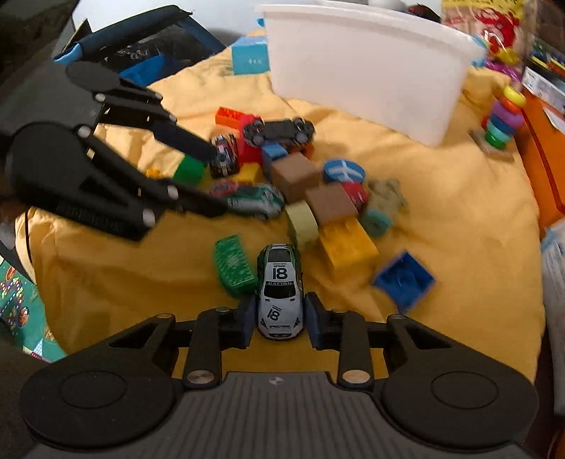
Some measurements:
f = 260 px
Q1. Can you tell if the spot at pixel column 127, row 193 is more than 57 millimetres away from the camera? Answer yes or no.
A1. yes

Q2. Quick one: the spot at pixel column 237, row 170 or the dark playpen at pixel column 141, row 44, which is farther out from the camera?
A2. the dark playpen at pixel column 141, row 44

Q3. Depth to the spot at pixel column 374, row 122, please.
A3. approx. 281 millimetres

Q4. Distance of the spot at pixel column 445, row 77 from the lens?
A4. approx. 189 millimetres

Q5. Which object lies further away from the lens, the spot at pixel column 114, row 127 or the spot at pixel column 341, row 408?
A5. the spot at pixel column 114, row 127

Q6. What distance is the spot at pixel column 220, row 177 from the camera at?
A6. approx. 234 millimetres

